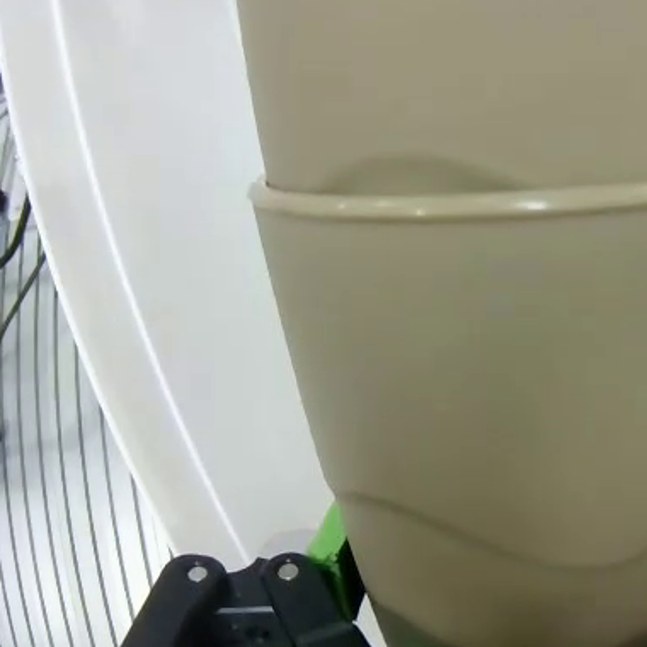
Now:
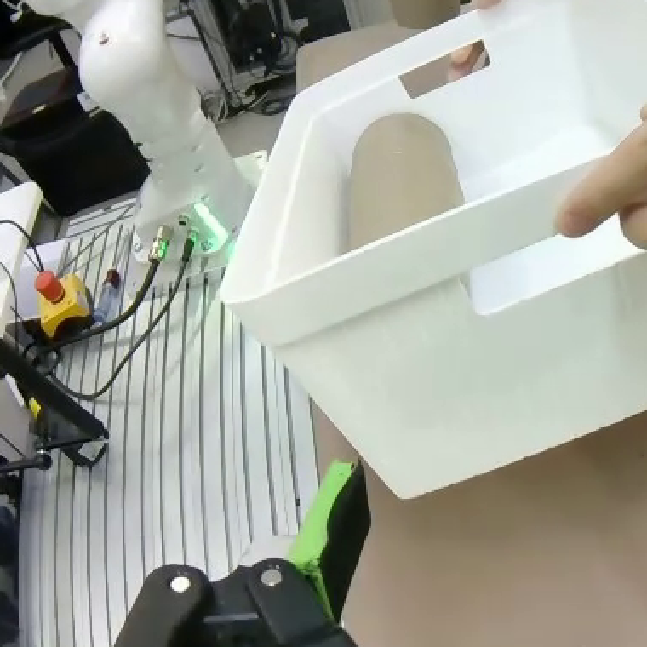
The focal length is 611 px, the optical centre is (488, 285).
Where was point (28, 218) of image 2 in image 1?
out of view
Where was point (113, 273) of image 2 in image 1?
out of view
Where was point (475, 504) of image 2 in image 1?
hidden
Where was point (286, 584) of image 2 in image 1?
on the gripper
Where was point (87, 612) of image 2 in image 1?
[14, 636]
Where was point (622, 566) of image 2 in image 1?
out of view
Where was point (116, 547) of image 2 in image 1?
[29, 564]
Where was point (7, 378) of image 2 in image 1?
out of view
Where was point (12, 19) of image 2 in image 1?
out of view
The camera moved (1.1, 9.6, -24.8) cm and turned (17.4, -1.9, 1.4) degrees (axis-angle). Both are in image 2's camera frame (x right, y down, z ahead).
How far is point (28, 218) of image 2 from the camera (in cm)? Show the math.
Match in image 1: out of view, so can't triangulate
Estimated depth ≈ 81.9 cm
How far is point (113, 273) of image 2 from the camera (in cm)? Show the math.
Match in image 1: out of view, so can't triangulate
Estimated depth ≈ 84.1 cm
